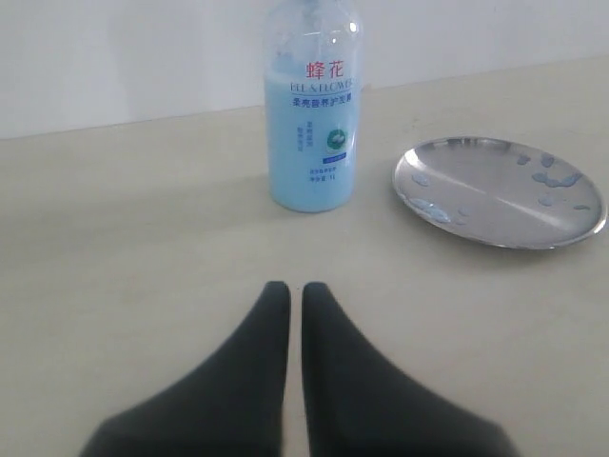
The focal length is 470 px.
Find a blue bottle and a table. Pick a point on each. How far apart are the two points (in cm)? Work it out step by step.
Blue bottle: at (314, 114), depth ≈ 39.8 cm
Table: at (115, 248), depth ≈ 41.9 cm
Gap in the image plane ≈ 21.0 cm
Depth gap = 41.9 - 39.8 = 2.1 cm
Distance = √(gap in the image plane² + depth gap²) = √(21.0² + 2.1²) = 21.1 cm
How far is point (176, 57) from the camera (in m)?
0.601
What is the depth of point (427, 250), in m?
0.410
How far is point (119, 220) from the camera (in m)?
0.454
